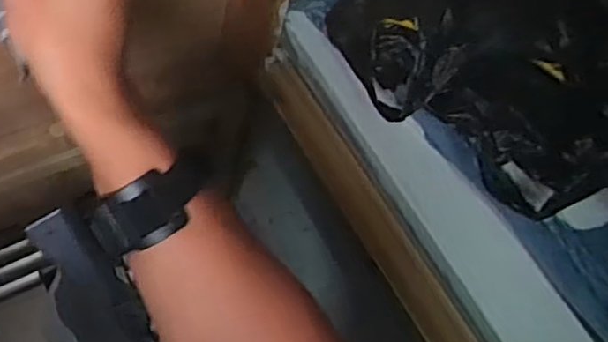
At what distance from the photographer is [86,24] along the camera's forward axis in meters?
0.33

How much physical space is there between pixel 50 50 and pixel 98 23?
0.03m

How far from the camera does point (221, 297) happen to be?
37.0cm

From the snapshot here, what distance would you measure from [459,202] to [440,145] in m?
0.05

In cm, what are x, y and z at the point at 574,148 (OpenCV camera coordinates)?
(21.3, -2.1, 59.4)

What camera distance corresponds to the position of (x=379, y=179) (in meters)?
0.69

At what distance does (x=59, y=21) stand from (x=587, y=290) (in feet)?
1.63

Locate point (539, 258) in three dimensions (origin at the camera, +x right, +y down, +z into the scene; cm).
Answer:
(19.9, 7.4, 64.3)

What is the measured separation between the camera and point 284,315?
36.7 centimetres

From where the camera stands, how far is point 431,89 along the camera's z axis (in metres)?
0.61

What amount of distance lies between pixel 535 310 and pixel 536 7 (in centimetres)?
26.6

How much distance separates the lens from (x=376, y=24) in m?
0.62

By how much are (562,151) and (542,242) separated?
8.8cm

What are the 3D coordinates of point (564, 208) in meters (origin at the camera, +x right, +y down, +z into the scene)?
(0.211, 0.028, 0.616)

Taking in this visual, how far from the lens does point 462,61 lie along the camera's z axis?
23.32 inches

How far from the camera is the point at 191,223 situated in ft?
1.19

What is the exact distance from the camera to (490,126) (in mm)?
591

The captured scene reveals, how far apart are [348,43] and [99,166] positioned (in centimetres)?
35.5
